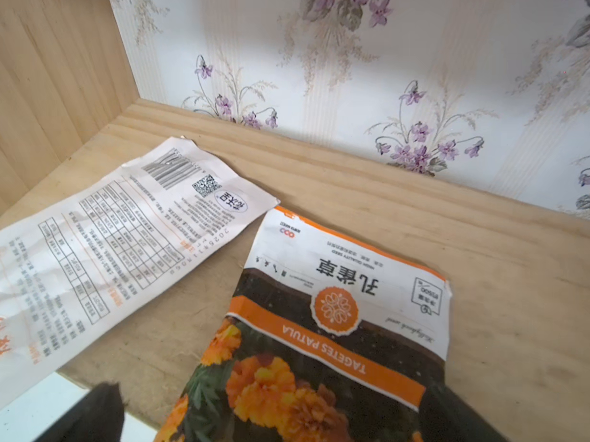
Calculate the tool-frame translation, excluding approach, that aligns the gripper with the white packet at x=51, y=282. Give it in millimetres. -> Left by 118 millimetres; down by 21 millimetres
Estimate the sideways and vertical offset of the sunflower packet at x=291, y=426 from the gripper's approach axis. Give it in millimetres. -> Right by 11 millimetres; down by 44 millimetres
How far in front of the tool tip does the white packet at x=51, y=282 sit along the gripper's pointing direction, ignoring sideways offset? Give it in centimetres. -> 8.1 centimetres
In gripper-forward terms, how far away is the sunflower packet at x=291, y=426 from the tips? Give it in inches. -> 0.8 inches
